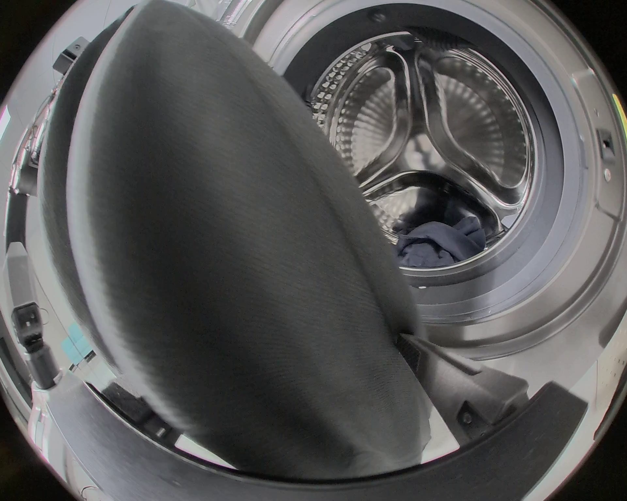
1. How far is the spot at pixel [404, 185] from where the picture was taken?
0.370 meters
2. which of the spot at pixel [355, 150] and the spot at pixel [442, 240] does the camera see from farther away
The spot at pixel [355, 150]
3. Which sits closer to the camera, the spot at pixel [432, 208] or the spot at pixel [443, 139], in this frame?
The spot at pixel [443, 139]
4. what is distance of the spot at pixel [393, 164] to the camera
0.350 meters
